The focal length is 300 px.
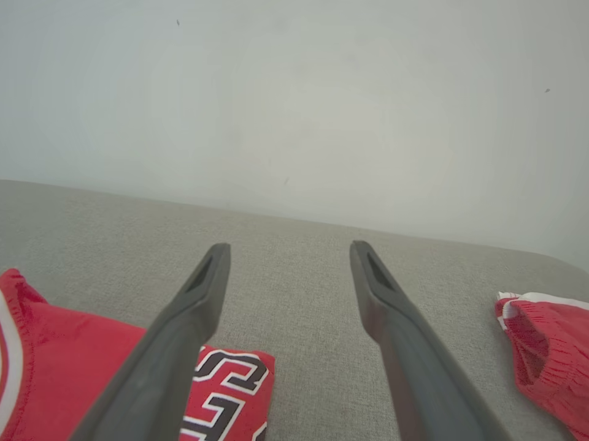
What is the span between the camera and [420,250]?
39.8 centimetres

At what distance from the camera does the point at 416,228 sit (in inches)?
22.64

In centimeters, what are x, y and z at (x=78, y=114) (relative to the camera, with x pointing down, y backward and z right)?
(-19.8, -58.0, -40.4)

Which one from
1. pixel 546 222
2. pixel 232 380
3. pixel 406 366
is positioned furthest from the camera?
pixel 546 222

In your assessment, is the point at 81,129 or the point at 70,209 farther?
the point at 81,129

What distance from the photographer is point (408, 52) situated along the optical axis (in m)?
0.452

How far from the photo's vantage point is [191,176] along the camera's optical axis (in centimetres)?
60.3

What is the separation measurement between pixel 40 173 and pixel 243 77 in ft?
1.660

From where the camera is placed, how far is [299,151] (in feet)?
1.793

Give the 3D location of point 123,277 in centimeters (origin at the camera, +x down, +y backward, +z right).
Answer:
(5.8, -30.2, -17.2)

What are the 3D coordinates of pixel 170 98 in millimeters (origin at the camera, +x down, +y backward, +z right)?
(-210, -539, -214)

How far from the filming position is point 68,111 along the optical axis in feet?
1.902

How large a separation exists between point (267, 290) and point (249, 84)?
0.362 metres

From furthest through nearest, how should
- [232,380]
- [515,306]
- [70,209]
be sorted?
[70,209] → [515,306] → [232,380]

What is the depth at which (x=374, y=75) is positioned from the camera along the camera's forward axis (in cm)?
47.2

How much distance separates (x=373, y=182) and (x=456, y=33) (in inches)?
9.54

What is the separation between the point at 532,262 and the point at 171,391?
49.8 cm

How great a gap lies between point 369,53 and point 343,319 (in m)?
0.393

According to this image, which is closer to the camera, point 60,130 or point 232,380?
point 232,380

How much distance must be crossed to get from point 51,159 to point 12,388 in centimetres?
61.8

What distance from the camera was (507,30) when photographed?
41.8cm

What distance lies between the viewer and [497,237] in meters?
0.557
